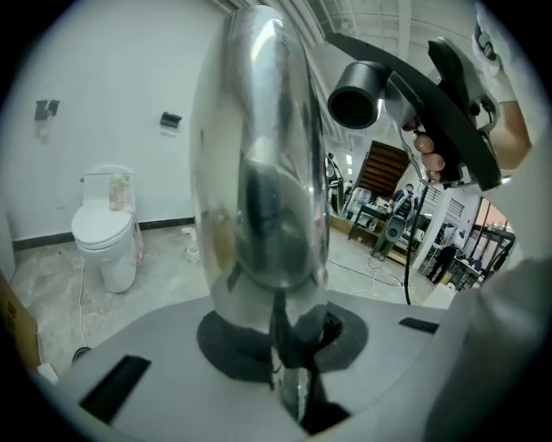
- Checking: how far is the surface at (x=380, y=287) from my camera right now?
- The surface at (x=380, y=287) sits about 126.0 centimeters away.
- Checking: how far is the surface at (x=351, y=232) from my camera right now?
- The surface at (x=351, y=232) sits about 290.0 centimeters away.
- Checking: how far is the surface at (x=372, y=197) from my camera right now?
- The surface at (x=372, y=197) sits about 355.4 centimeters away.
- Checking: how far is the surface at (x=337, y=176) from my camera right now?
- The surface at (x=337, y=176) sits about 129.5 centimeters away.
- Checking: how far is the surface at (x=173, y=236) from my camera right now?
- The surface at (x=173, y=236) sits about 108.8 centimeters away.
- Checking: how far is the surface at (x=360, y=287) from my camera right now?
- The surface at (x=360, y=287) sits about 118.5 centimeters away.
